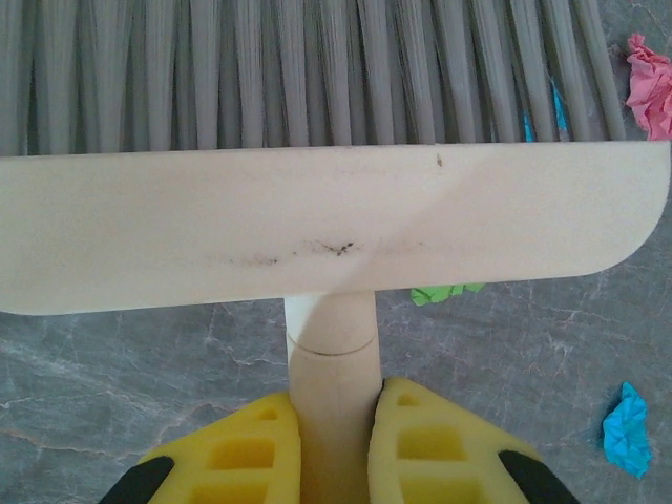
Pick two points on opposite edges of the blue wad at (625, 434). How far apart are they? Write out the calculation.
Real span ≈ 7.5 cm
Opposite edges: (621, 391), (629, 473)
Span in the image = √((629 − 621)² + (473 − 391)²) = 82 px
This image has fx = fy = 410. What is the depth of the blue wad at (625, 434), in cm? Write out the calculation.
Depth = focal length × real span / span in the image = 410 × 7.5 / 82 = 37.5 cm
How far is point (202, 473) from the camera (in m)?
0.064
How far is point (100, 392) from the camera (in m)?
0.235
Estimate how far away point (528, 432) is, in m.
0.356
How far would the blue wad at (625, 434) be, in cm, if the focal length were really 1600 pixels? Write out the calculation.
Depth = focal length × real span / span in the image = 1600 × 7.5 / 82 = 146.3 cm
